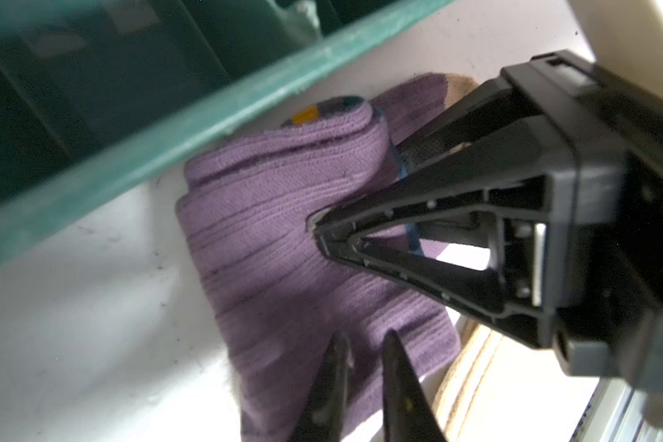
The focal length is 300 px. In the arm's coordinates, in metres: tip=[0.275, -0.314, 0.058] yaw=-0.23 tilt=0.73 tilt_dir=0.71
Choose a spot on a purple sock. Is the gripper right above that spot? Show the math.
Purple sock: pixel (283, 296)
Spot straight below the gripper: (338, 332)
Error right in the image ~ -0.019 m
Error up in the image ~ 0.013 m
Image right, in the arm's axes = (cos(yaw), sin(yaw)) = (cos(-0.23), sin(-0.23)) = (0.974, -0.228)
Image up, in the arm's axes = (-sin(yaw), cos(yaw)) = (0.228, 0.974)
Move = error right * image right + error up * image up = -0.019 * (0.974, -0.228) + 0.013 * (0.228, 0.974) = (-0.016, 0.017) m
Goal = tip + move = (0.275, -0.314) + (-0.016, 0.017) = (0.259, -0.297) m
Distance to move = sqrt((-0.016)**2 + 0.017**2) = 0.023 m
Lined up (within 0.02 m)? 0.023 >= 0.02, so no
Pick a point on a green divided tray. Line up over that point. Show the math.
Green divided tray: pixel (127, 30)
Spot straight below the gripper: (338, 332)
Error right in the image ~ -0.071 m
Error up in the image ~ 0.101 m
Image right, in the arm's axes = (cos(yaw), sin(yaw)) = (cos(-0.23), sin(-0.23)) = (0.974, -0.228)
Image up, in the arm's axes = (-sin(yaw), cos(yaw)) = (0.228, 0.974)
Move = error right * image right + error up * image up = -0.071 * (0.974, -0.228) + 0.101 * (0.228, 0.974) = (-0.046, 0.115) m
Goal = tip + move = (0.275, -0.314) + (-0.046, 0.115) = (0.229, -0.199) m
Distance to move = sqrt((-0.046)**2 + 0.115**2) = 0.124 m
Already lined up (within 0.02 m)? 0.124 >= 0.02, so no
